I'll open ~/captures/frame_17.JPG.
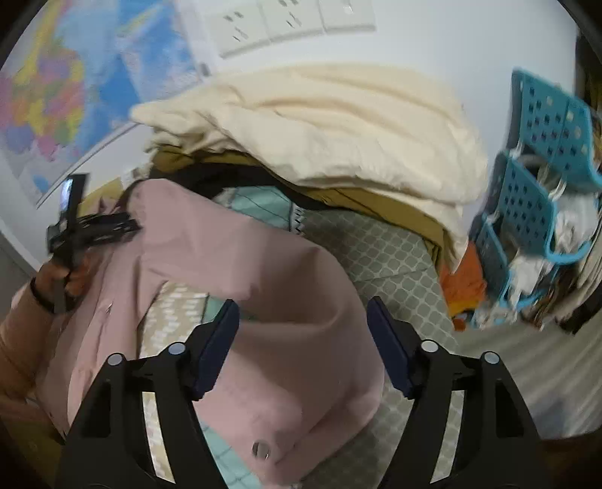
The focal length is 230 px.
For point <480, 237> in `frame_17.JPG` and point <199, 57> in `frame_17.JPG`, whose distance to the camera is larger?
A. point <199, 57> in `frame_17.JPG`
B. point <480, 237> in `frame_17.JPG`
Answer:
B
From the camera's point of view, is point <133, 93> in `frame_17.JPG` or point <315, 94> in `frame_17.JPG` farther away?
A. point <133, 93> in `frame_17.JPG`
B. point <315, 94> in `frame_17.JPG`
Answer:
A
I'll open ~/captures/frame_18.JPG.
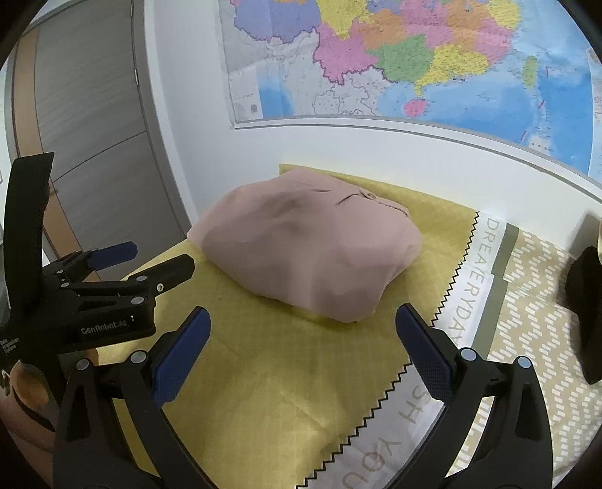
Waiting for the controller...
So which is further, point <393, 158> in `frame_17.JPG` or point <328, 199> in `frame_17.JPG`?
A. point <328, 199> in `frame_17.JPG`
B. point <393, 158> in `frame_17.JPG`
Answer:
A
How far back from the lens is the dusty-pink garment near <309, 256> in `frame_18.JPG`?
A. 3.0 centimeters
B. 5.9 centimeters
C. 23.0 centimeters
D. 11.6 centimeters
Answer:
C
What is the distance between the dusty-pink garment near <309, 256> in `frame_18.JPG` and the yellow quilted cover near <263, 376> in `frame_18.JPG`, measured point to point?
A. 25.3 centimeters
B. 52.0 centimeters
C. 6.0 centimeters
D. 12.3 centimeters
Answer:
D
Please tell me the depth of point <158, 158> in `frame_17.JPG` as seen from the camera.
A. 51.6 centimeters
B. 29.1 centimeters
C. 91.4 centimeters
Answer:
B
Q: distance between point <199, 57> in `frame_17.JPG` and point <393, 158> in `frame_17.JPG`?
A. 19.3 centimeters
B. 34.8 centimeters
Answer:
B
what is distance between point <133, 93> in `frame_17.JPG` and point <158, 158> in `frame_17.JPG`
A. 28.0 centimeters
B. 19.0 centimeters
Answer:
B
